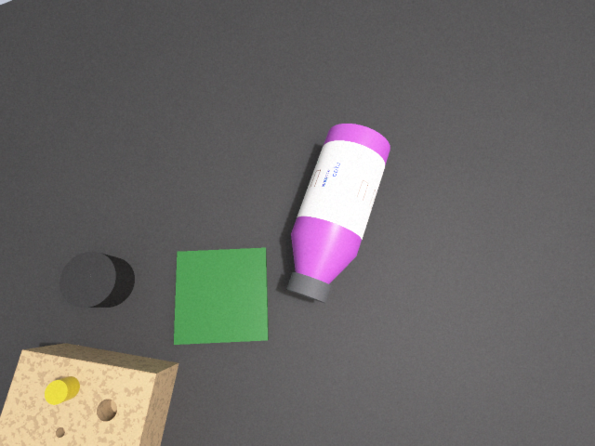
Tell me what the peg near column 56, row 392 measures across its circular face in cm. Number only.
1.4
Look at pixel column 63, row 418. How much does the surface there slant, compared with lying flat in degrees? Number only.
0
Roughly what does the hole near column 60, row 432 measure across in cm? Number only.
0.6
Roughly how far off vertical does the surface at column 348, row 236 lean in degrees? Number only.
56
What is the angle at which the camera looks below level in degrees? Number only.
76
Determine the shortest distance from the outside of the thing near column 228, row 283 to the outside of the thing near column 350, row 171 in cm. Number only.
2.2
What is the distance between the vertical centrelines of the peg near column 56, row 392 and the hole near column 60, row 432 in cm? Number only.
2.6
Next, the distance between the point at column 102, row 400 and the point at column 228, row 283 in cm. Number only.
10.8
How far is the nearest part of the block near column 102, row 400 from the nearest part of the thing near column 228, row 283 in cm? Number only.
1.3
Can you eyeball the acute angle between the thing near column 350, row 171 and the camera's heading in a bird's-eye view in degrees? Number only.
20
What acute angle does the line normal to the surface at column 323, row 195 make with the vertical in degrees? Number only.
26
